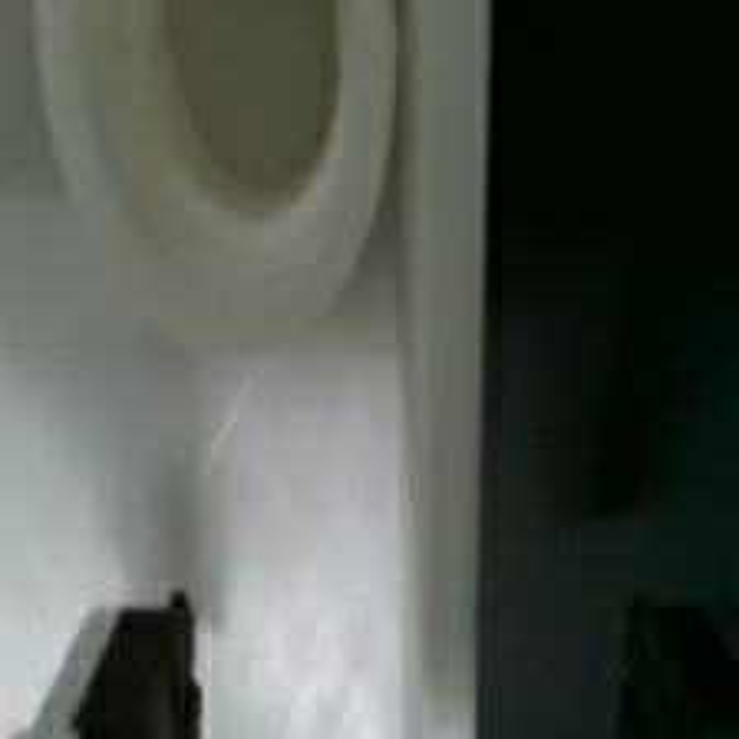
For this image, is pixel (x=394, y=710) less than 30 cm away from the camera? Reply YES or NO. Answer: YES
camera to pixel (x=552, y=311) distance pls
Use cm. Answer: 10 cm
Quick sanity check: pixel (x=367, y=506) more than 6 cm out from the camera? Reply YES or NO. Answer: YES
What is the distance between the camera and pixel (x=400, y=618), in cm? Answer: 11 cm
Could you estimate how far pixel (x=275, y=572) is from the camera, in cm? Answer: 11 cm
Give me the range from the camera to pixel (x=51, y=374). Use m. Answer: 0.10 m
